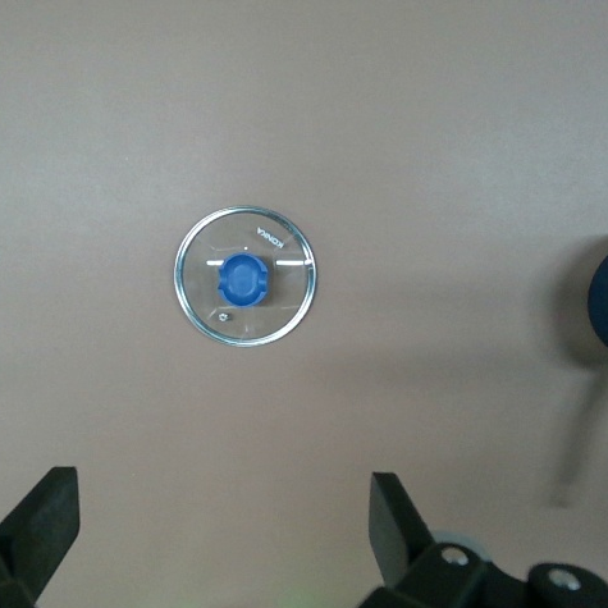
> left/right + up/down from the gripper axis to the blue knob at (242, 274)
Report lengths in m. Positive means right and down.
-0.006, -0.070
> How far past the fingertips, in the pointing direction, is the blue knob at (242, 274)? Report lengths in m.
0.399
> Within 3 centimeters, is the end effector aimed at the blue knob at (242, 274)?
nope
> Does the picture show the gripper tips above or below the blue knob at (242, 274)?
below
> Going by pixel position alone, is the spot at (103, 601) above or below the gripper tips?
below
